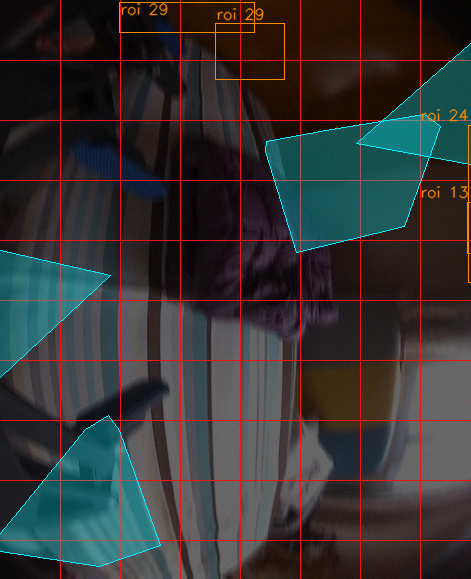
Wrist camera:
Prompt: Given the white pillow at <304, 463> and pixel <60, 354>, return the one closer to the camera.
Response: Pixel <60, 354> is in front.

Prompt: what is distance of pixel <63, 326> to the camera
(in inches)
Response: Roughly 5.7 in.

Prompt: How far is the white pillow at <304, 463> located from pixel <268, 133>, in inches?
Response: Around 49.0 in.

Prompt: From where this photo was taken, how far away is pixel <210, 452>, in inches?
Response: That's 10.0 in.

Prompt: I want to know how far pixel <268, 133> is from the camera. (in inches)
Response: The camera is 26.1 in from pixel <268, 133>.

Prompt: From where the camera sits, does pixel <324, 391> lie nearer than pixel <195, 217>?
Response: no

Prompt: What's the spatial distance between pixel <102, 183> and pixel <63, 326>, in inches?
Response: It comes to 5.7 in.

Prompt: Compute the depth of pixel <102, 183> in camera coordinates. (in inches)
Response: 7.1 in or so.

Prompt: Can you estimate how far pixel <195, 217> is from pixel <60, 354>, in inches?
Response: I'd say 7.6 in.

